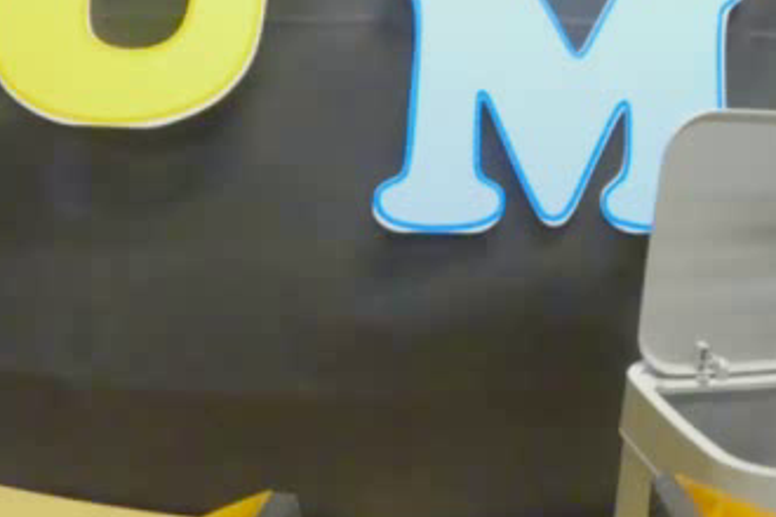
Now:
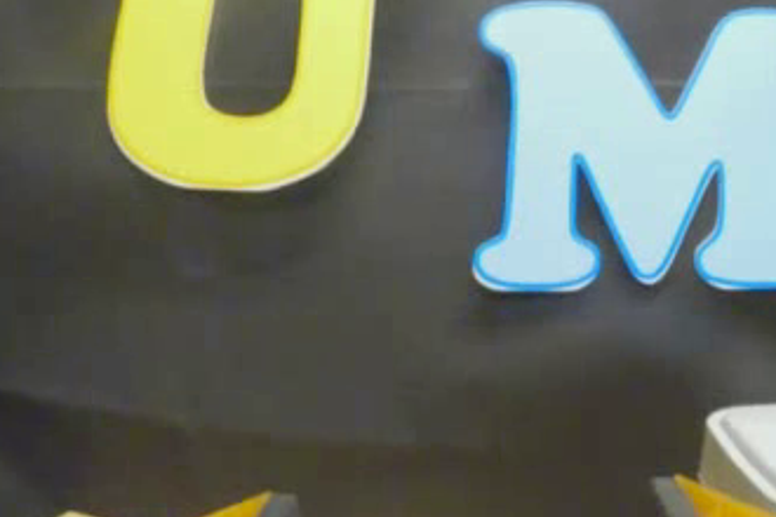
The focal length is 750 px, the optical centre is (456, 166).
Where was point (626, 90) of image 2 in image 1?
[534, 27]
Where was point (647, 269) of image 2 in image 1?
[552, 210]
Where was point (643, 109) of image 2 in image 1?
[550, 47]
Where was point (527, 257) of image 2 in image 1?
[429, 197]
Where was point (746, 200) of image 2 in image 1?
[652, 143]
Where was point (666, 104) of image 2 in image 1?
[574, 43]
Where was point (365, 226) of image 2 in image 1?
[258, 164]
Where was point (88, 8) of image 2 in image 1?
out of view
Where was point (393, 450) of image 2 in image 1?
[292, 401]
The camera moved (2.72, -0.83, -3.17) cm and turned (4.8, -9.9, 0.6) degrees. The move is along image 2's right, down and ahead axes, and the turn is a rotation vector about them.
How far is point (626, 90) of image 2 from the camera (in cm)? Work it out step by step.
In image 1: (534, 27)
Lens distortion: too large to triangulate
Depth: about 77.6 cm
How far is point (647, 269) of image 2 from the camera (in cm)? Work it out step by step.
In image 1: (552, 210)
Lens distortion: too large to triangulate
Depth: about 75.8 cm
